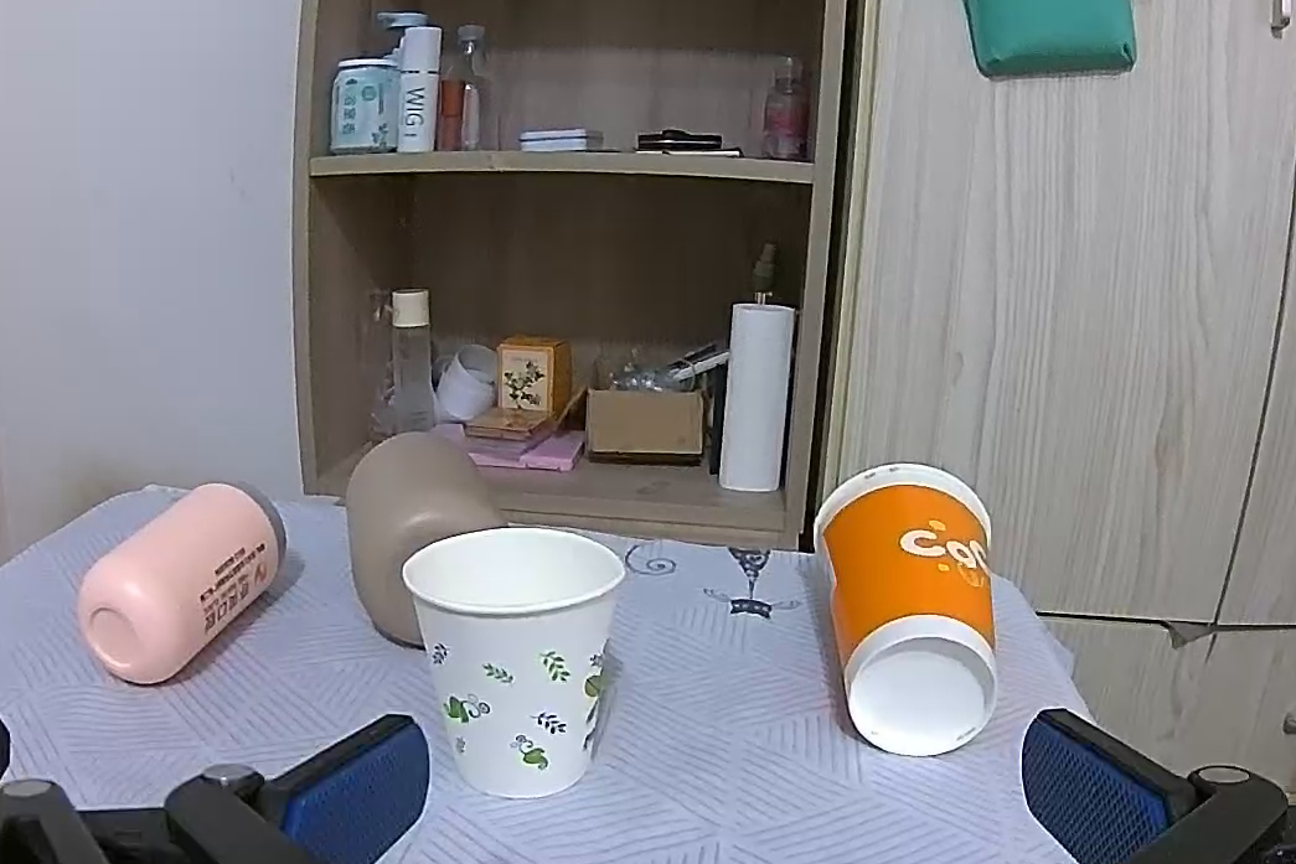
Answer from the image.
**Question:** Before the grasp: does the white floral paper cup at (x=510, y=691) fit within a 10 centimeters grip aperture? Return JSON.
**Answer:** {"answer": true}

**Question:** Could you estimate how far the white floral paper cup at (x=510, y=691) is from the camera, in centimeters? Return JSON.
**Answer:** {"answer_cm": 29.8}

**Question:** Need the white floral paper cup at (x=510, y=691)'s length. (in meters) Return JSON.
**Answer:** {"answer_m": 0.099}

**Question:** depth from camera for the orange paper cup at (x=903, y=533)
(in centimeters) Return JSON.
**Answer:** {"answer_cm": 40.6}

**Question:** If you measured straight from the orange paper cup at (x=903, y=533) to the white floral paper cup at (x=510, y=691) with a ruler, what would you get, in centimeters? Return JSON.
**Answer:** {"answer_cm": 19.2}

